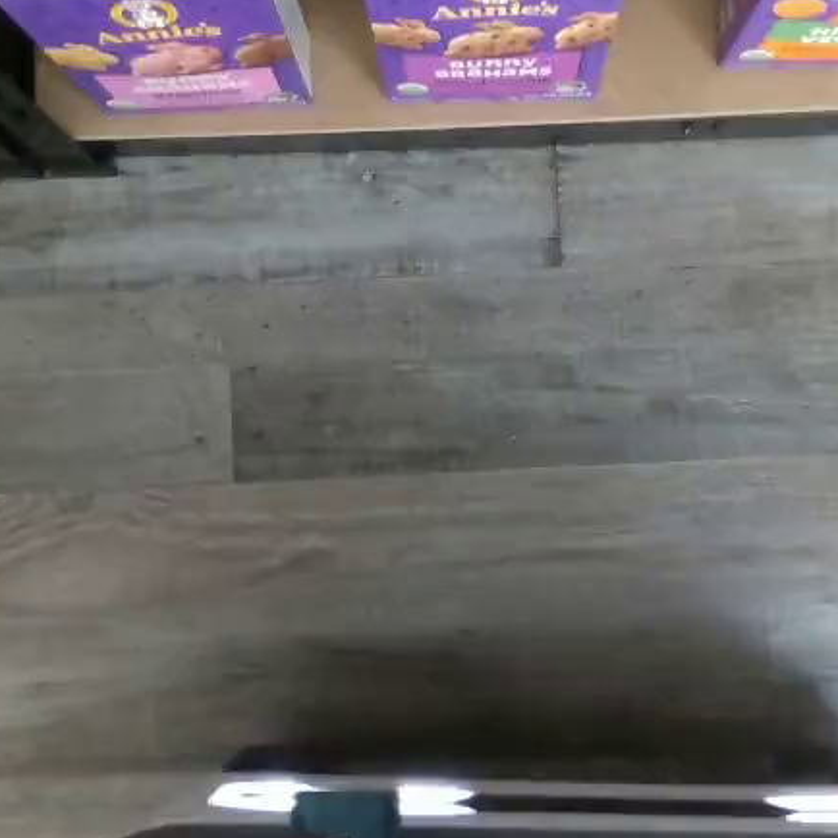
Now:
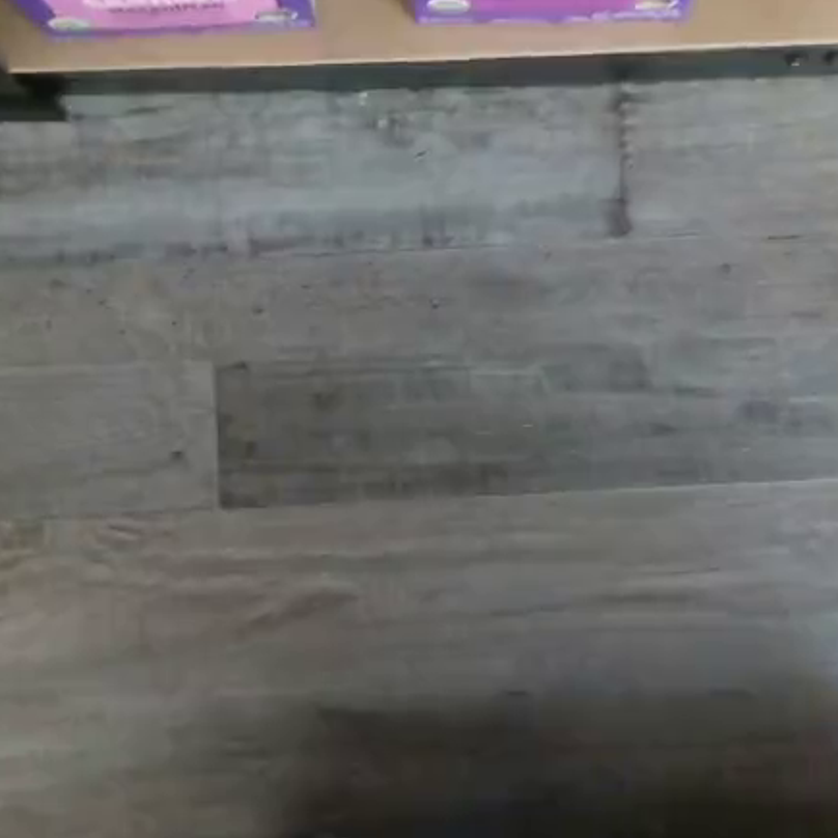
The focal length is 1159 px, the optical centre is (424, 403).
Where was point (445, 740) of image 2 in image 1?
[411, 668]
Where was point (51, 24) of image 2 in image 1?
[109, 104]
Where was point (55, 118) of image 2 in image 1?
[108, 175]
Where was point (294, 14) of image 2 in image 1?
[294, 96]
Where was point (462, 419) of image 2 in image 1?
[427, 412]
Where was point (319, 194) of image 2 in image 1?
[315, 233]
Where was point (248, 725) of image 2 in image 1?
[253, 655]
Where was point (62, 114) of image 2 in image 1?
[114, 172]
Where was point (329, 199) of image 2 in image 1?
[323, 238]
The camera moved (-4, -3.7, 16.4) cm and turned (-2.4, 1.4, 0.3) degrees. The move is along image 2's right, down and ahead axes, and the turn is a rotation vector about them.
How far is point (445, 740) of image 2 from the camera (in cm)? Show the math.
Match in image 1: (411, 668)
Lens distortion: small
Without the rotation = (411, 668) rotated by (2.4, -1.4, -0.3) degrees = (384, 618)
Shift in y = 618 - 740 = -122 px
Pixels from centre = 618 - 403 = 215 px
Depth = (focal length * move down - pixels from centre * move ahead) / shift = (1159 * (-3.7) - 215 * 16.4) / (-122) = (-4288.3 - 3526) / (-122) = -7814.3 / (-122) = 64.1 cm
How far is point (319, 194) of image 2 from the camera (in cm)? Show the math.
Match in image 1: (315, 233)
Lens distortion: small
Without the rotation = (315, 233) rotated by (2.4, -1.4, -0.3) degrees = (284, 183)
Shift in x = 284 - 319 = -35 px
Pixels from centre = 284 - 424 = -140 px
Depth = (focal length * move right - pixels from centre * move ahead) / shift = (1159 * (-4) - (-140) * 16.4) / (-35) = (-4636 - (-2296)) / (-35) = -2340 / (-35) = 66.9 cm
